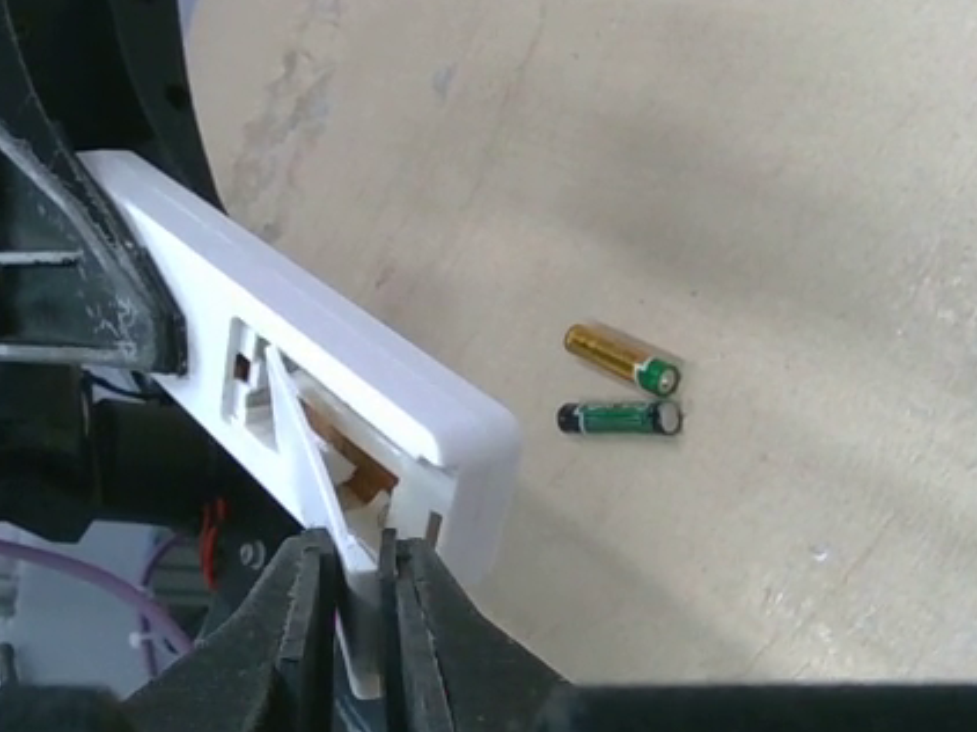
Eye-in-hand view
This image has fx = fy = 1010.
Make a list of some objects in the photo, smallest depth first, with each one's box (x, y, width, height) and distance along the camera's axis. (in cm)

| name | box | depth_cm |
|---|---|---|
| green battery | [556, 401, 127, 34] | 30.3 |
| gold battery | [565, 322, 116, 74] | 30.6 |

